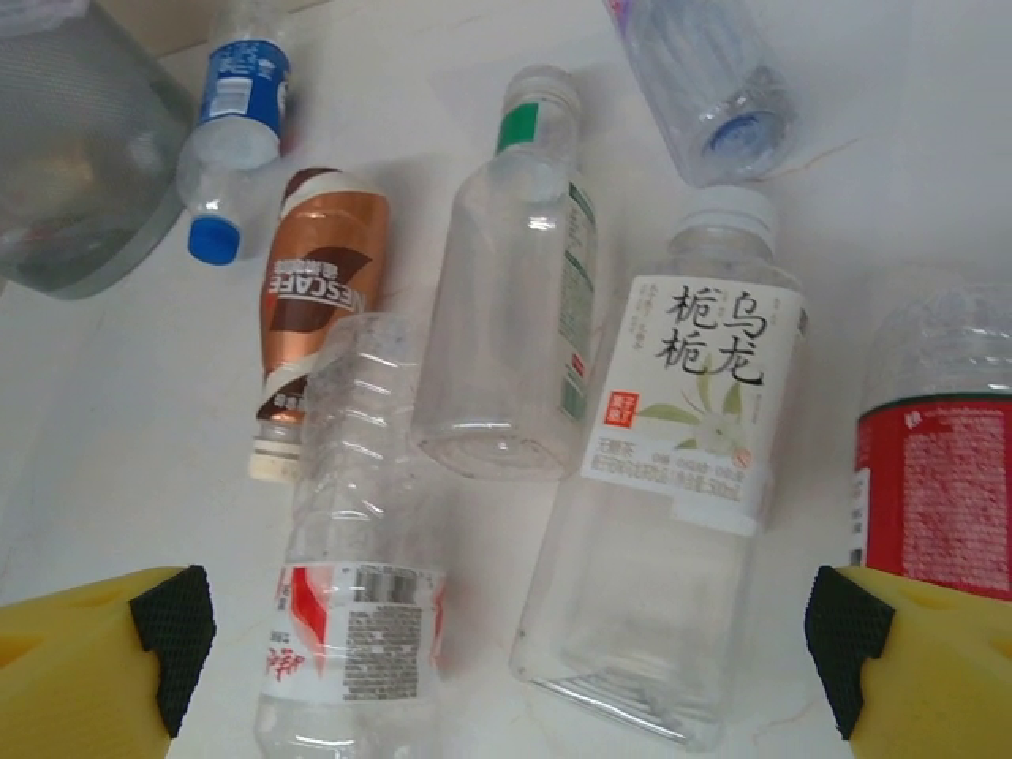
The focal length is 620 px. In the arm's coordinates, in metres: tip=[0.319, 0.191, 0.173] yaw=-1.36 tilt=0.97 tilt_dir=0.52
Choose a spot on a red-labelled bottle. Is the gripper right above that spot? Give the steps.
Red-labelled bottle: at (933, 473)
Where the gripper would land: (688, 638)
Gap right in the picture ≈ 0.079 m
Gap up in the picture ≈ 0.038 m
Picture right, in the arm's axes = (cos(yaw), sin(yaw)) = (cos(-1.36), sin(-1.36)) = (0.209, -0.978)
Picture up, in the arm's axes = (-sin(yaw), cos(yaw)) = (0.978, 0.209)
Move = gap right × picture right + gap up × picture up = 0.079 × (0.209, -0.978) + 0.038 × (0.978, 0.209) = (0.054, -0.069) m
New position = tip + move = (0.319, 0.191) + (0.054, -0.069) = (0.373, 0.122) m
Distance to move = √(0.054² + (-0.069)²) = 0.088 m
Lined up (within 0.02 m)? 0.088 ≥ 0.02, so no
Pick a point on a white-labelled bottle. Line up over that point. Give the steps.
White-labelled bottle: at (680, 473)
Where the gripper would land: (688, 638)
Gap right in the picture ≈ 0.011 m
Gap up in the picture ≈ 0.048 m
Picture right, in the arm's axes = (cos(yaw), sin(yaw)) = (cos(-1.36), sin(-1.36)) = (0.209, -0.978)
Picture up, in the arm's axes = (-sin(yaw), cos(yaw)) = (0.978, 0.209)
Move = gap right × picture right + gap up × picture up = 0.011 × (0.209, -0.978) + 0.048 × (0.978, 0.209) = (0.049, -0.001) m
New position = tip + move = (0.319, 0.191) + (0.049, -0.001) = (0.368, 0.190) m
Distance to move = √(0.049² + (-0.001)²) = 0.049 m
Lined up to begin with (within 0.02 m)? 0.049 ≥ 0.02, so no
